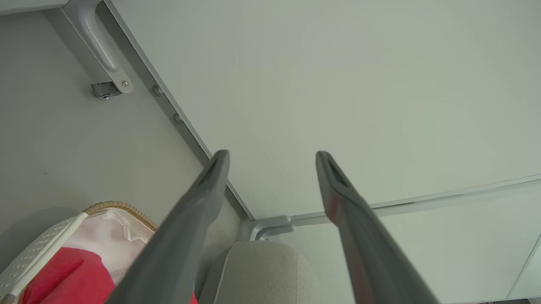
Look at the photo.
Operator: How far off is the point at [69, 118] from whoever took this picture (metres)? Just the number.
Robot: 0.443
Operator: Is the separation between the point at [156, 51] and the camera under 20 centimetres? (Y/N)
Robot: N.
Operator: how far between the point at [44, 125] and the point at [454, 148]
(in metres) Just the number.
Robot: 1.039
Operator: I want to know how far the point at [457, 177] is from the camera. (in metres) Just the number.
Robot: 0.716
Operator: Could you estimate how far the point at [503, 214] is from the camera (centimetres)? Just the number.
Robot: 79.1
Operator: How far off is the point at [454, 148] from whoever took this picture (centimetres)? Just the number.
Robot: 64.4
